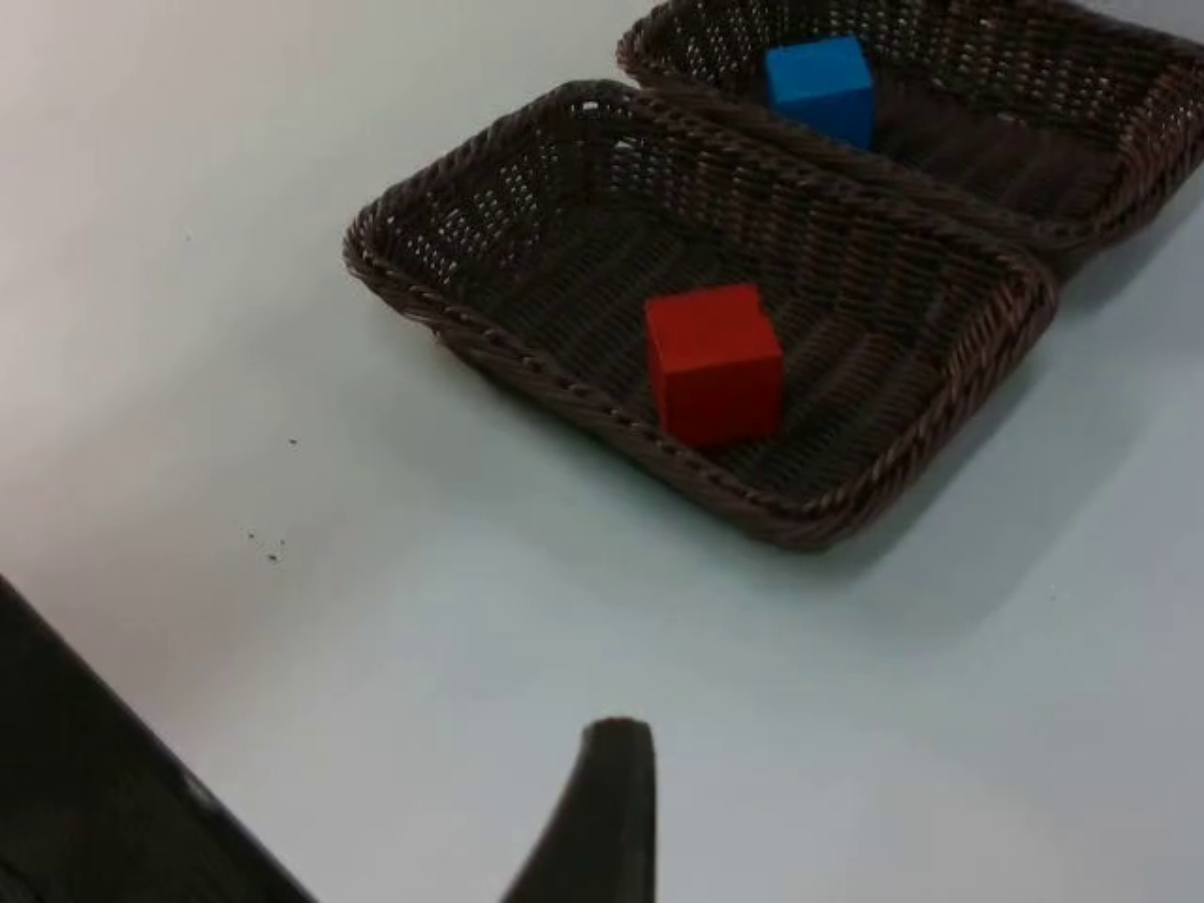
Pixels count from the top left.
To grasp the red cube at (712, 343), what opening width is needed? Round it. about 5cm
